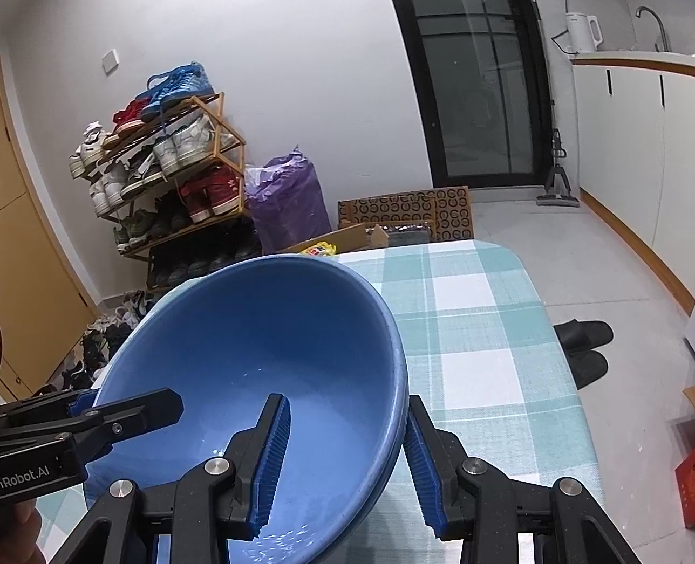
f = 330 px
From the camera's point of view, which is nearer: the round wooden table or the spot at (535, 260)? no round wooden table in view
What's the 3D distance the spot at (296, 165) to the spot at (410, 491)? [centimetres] about 92.5 centimetres
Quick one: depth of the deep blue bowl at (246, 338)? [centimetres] about 19.6 centimetres
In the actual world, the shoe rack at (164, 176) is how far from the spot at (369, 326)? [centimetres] about 112.2 centimetres
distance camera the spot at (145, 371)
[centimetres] about 17.0 centimetres
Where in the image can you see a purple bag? (288, 202)
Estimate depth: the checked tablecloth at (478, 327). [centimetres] about 35.9 centimetres
